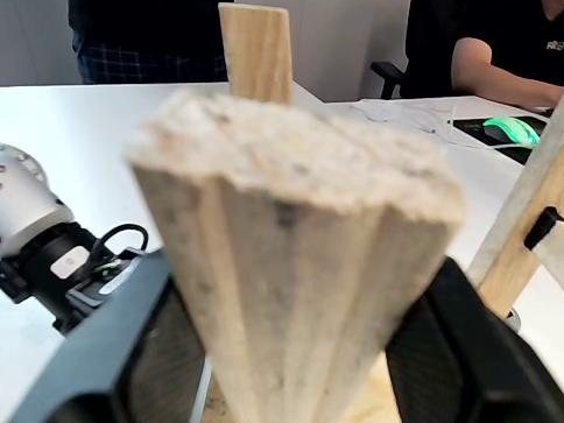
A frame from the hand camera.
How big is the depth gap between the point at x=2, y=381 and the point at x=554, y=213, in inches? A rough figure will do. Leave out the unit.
2
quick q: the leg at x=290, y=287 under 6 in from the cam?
yes
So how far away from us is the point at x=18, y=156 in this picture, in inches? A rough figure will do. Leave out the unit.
9
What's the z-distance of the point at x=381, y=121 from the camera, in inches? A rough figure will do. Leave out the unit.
27
